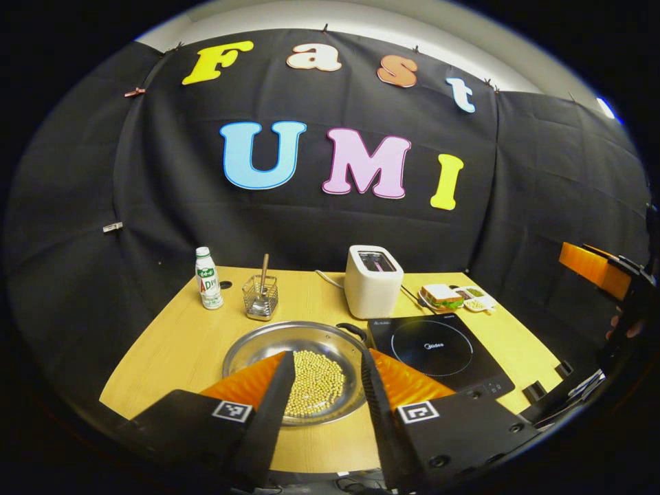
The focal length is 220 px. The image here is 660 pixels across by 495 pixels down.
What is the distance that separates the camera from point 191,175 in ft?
2.323

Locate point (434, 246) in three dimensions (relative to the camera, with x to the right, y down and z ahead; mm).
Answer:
(480, -7, 927)

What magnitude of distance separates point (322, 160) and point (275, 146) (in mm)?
196

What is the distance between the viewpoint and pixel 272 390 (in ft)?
0.285

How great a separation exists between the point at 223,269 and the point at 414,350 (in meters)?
0.768

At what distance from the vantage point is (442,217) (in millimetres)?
893

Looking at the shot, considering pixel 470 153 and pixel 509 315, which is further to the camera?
pixel 470 153

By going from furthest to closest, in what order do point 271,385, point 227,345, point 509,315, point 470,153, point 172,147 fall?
point 470,153
point 172,147
point 509,315
point 227,345
point 271,385

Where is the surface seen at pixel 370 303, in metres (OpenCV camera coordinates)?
(0.104, 0.165, 0.546)

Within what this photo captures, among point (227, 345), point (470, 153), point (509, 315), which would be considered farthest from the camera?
point (470, 153)

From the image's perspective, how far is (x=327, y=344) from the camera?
0.429m

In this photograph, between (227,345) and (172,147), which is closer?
(227,345)

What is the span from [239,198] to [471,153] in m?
1.070

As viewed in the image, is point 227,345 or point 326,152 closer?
point 227,345

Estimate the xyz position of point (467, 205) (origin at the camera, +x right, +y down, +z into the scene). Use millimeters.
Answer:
(649, -226, 880)

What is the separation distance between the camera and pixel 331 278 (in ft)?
2.669

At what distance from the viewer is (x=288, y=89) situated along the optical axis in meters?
0.663

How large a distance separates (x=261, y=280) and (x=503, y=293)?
129.3cm

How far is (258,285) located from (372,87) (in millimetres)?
991

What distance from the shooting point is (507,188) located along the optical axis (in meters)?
0.821

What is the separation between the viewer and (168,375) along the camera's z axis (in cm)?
28.9

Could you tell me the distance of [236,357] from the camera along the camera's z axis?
0.342 metres

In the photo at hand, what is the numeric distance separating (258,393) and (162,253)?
98.4 centimetres
